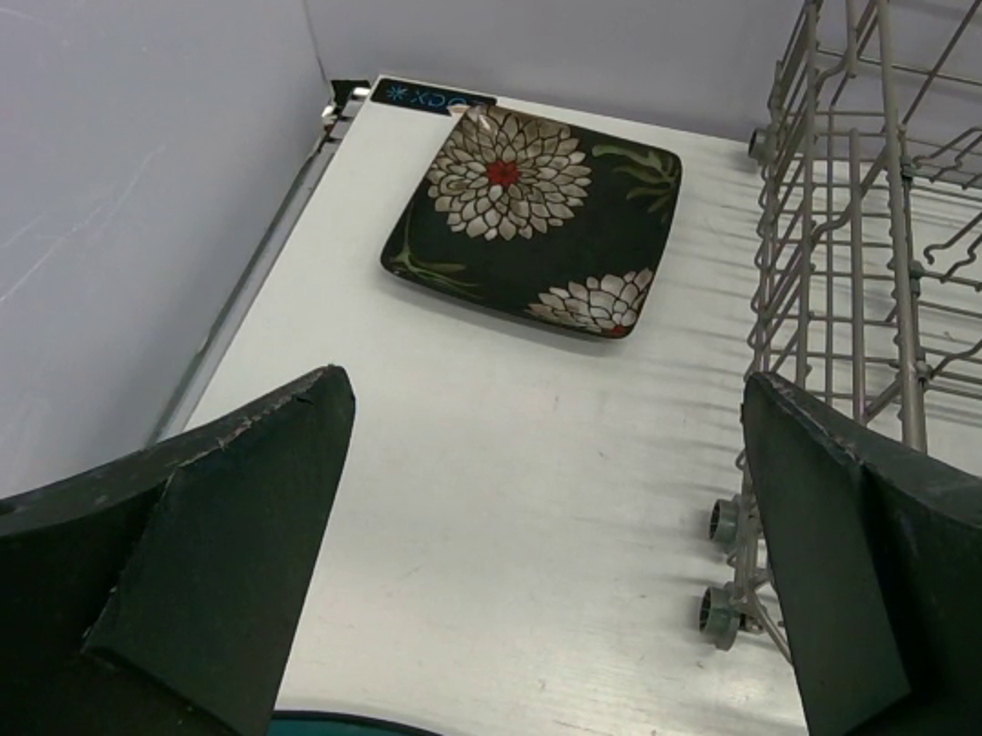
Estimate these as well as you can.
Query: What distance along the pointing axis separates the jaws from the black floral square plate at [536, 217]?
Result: 326 mm
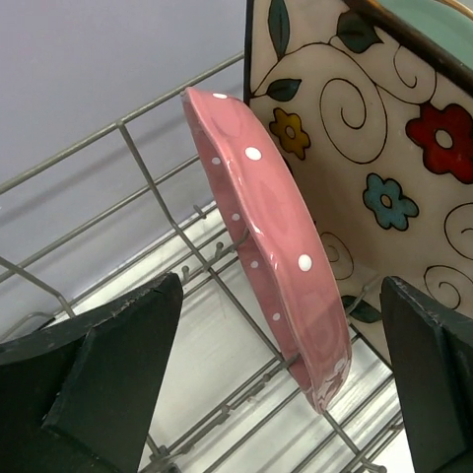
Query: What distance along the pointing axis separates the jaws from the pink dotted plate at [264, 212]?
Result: 16 mm
